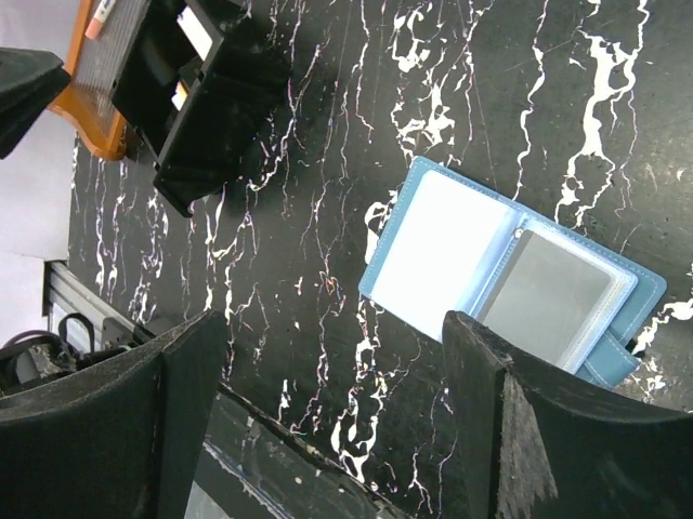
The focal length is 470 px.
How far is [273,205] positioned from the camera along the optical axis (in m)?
0.418

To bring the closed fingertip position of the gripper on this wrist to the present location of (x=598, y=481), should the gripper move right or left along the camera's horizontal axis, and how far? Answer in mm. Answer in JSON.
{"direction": "right", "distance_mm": 36}

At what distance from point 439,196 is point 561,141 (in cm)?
7.5

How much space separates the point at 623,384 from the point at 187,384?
230mm

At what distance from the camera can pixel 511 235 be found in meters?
0.268

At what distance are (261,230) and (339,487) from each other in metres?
0.230

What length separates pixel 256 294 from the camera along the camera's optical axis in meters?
0.440

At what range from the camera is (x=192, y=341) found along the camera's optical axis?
0.385 feet

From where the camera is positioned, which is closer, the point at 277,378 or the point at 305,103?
the point at 305,103

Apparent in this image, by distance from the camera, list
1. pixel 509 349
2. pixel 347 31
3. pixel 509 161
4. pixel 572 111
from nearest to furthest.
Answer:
pixel 509 349, pixel 572 111, pixel 509 161, pixel 347 31

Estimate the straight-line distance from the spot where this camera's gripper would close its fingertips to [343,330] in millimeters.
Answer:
225

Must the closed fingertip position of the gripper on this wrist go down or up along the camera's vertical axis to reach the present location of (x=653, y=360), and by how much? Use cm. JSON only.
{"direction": "down", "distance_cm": 3.3}

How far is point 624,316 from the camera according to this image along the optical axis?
0.781ft

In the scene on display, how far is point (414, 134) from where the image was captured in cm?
32.3

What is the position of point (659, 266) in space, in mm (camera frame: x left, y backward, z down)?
(-159, -232, 4)

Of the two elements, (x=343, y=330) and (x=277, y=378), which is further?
(x=277, y=378)

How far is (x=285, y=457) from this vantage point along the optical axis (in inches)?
16.71

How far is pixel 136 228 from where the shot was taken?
583 mm

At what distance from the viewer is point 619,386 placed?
24.6 cm

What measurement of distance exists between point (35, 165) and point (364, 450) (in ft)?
2.200

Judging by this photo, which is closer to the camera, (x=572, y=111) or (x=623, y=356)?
(x=623, y=356)

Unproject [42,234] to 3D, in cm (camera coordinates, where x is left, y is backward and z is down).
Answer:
(48.7, -75.7, -4.1)

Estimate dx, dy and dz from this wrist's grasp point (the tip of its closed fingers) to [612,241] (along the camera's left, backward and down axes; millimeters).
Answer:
(-146, -97, -29)

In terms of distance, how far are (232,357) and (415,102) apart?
0.977 ft

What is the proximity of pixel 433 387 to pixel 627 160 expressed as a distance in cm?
18.3

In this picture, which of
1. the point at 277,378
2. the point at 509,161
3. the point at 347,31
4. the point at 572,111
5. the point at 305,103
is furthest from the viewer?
the point at 277,378

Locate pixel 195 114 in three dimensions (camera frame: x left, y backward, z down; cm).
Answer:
(11.7, -36.7, -11.3)
